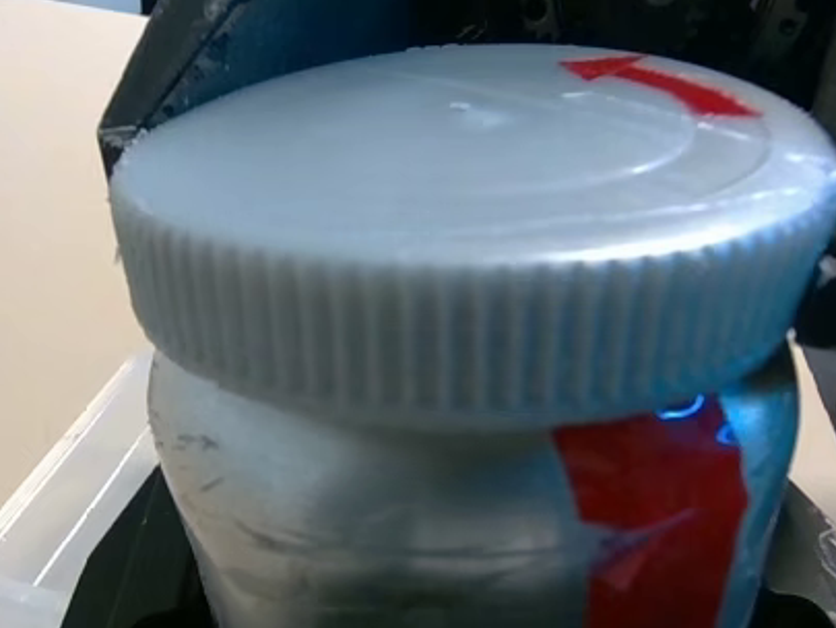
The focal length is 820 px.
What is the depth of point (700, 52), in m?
0.122
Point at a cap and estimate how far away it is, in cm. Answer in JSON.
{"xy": [451, 236], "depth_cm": 5.5}
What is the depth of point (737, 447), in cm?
6.6
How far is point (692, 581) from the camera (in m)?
0.069
